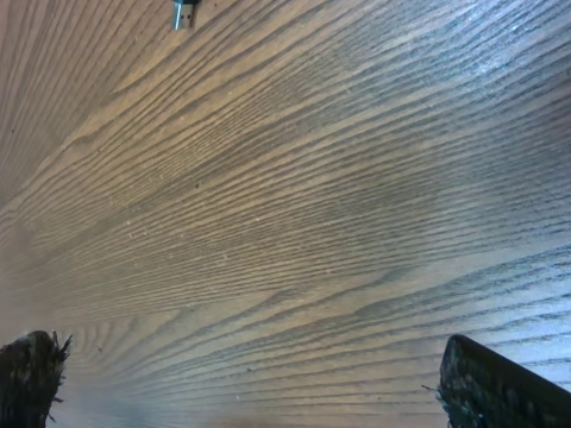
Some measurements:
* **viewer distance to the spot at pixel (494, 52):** 6 inches
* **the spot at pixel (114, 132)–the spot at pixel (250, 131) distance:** 5 inches
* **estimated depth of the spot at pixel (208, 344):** 12 inches
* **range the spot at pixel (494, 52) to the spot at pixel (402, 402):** 7 inches
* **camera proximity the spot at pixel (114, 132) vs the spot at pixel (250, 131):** the spot at pixel (250, 131)
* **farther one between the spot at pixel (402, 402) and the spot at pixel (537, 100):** the spot at pixel (402, 402)
